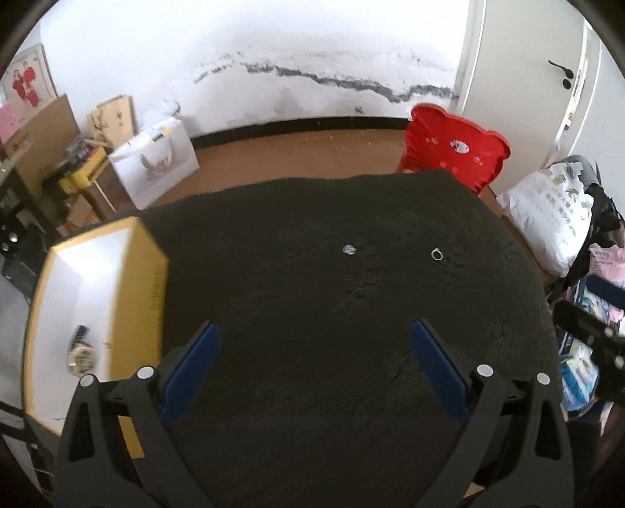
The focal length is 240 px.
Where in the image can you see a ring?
[437, 254]

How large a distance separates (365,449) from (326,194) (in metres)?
0.411

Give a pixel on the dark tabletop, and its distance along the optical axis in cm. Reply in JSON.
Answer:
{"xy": [312, 312], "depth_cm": 30.8}

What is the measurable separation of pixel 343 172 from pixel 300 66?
0.720 m

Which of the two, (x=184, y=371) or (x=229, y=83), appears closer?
(x=184, y=371)

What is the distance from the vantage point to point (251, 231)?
38.6 centimetres

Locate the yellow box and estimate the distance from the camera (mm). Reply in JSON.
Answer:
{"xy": [152, 281], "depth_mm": 290}

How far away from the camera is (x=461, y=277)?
334 millimetres

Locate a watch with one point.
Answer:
(79, 351)

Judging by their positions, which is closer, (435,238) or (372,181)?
(435,238)

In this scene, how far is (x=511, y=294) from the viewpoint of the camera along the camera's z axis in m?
0.311

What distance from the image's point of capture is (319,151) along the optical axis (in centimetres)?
133.4

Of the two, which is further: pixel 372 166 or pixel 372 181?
pixel 372 166

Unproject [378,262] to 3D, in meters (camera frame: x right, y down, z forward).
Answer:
(0.098, 0.013, 0.351)

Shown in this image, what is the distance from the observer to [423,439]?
203 mm

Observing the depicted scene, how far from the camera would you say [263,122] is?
1365 mm

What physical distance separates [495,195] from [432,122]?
1017 mm

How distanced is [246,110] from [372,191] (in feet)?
4.122

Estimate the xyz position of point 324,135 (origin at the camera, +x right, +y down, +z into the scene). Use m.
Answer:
(0.079, -0.782, 1.447)

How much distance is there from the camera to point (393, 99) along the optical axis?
1338 mm

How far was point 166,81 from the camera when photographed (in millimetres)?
945
